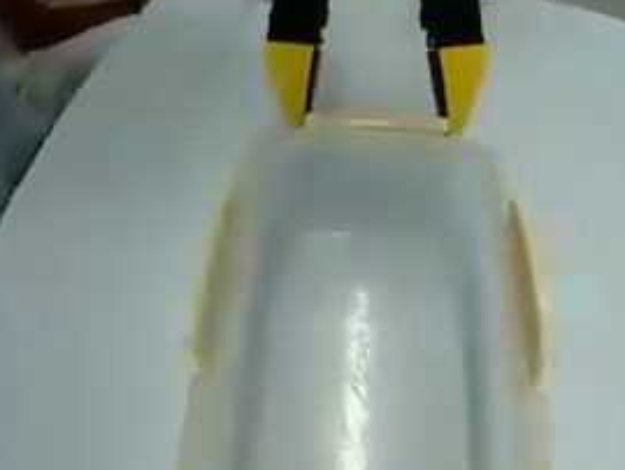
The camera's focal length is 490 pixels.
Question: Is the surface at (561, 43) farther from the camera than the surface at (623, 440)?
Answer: Yes.

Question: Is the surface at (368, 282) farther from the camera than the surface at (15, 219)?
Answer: No.

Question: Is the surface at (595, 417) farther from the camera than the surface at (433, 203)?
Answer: No.

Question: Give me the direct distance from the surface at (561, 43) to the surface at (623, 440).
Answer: About 395 millimeters.

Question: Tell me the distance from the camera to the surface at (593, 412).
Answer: About 196 millimeters.

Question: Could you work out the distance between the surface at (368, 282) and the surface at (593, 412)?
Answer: About 131 millimeters.

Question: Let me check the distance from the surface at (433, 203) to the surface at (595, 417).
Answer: About 145 millimeters.

